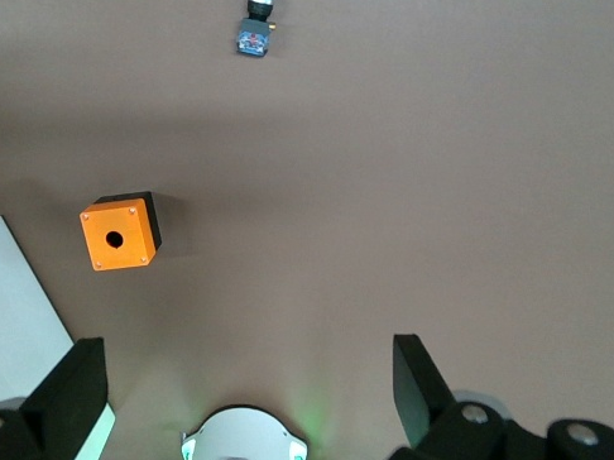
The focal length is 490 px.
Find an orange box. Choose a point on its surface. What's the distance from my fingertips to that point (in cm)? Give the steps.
Where the fingertips would meet: at (249, 344), depth ≈ 16.4 cm
Orange box: at (120, 224), depth ≈ 59.3 cm
Forward = object depth - fingertip depth = 59.3 - 16.4 = 42.9 cm
Right of the fingertips ≈ -18.5 cm
Down from the fingertips ≈ 1.1 cm
Distance = √(forward² + right² + down²) = √(42.9² + (-18.5)² + 1.1²) = 46.7 cm
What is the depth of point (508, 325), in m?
0.68
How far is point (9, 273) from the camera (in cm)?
63.2
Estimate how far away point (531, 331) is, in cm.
68.4
